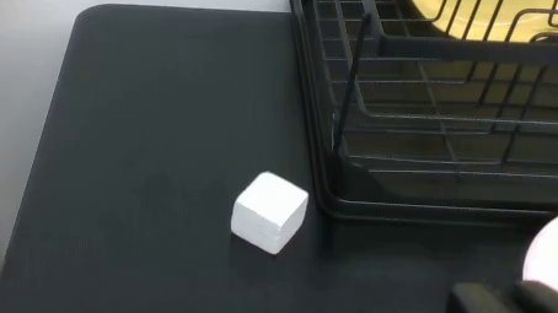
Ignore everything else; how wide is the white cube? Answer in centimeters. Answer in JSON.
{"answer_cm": 4.5}
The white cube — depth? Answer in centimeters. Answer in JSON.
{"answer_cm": 45.5}
